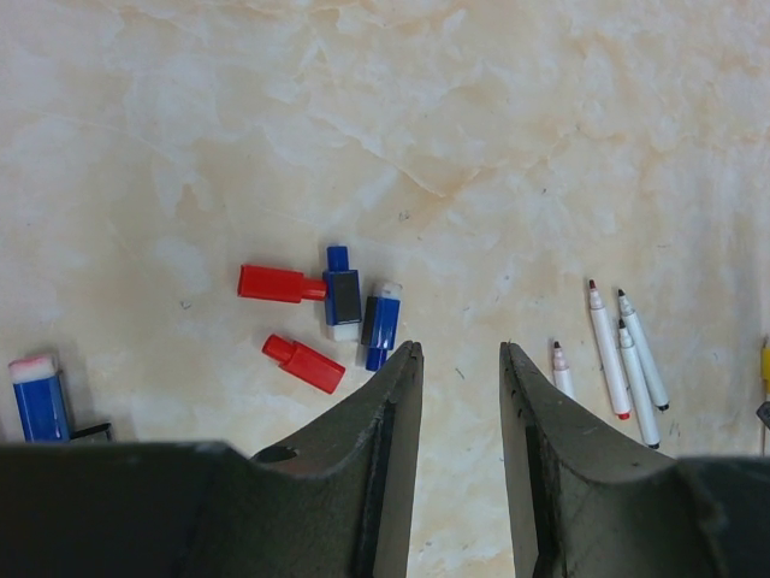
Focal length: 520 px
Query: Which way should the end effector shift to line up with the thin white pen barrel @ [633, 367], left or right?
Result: Right.
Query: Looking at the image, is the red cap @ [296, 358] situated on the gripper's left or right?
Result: Looks like left.
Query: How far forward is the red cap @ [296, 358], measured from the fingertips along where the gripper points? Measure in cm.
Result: I'd say 3.4 cm.
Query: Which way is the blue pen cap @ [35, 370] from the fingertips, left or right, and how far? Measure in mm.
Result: That's 139 mm left.
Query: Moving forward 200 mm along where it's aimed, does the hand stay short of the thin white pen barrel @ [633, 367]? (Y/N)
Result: N
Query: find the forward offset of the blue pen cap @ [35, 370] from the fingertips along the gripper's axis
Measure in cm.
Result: 0.6 cm.
